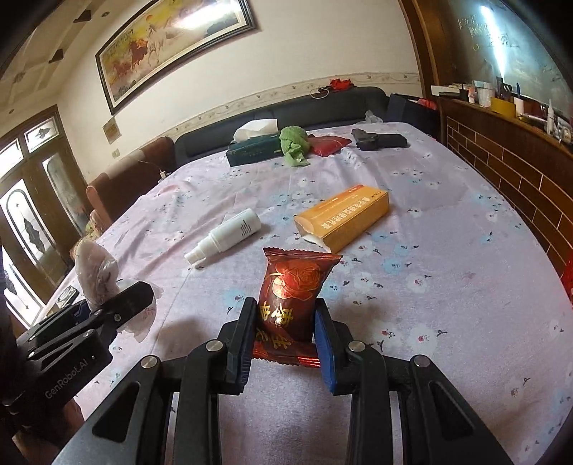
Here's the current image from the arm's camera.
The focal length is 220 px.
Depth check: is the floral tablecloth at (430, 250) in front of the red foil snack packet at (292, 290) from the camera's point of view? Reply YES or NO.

NO

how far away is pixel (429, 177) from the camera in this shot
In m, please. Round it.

About 0.27 m

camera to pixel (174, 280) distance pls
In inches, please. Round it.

About 9 in

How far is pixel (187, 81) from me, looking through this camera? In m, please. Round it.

About 1.43 m

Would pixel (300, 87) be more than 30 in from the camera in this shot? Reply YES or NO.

YES

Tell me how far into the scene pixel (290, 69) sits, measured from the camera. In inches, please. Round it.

About 51 in

